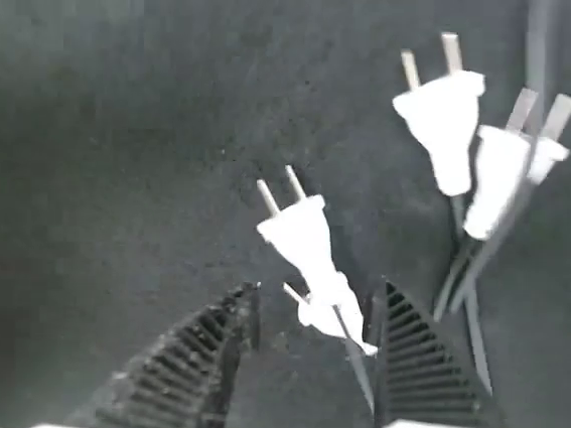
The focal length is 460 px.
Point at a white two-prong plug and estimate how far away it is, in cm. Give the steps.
Location: (440, 110)
Endpoints: (413, 133), (480, 96)
Span in pixels = √((480 - 413)² + (133 - 96)²) = 77 px
Physical span ≈ 2.4 cm
Depth = focal length · physical span / span in pixels = 460 · 2.4 / 77 = 14.3 cm
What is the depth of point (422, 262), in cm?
18.2
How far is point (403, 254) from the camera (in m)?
0.180
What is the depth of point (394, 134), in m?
0.159
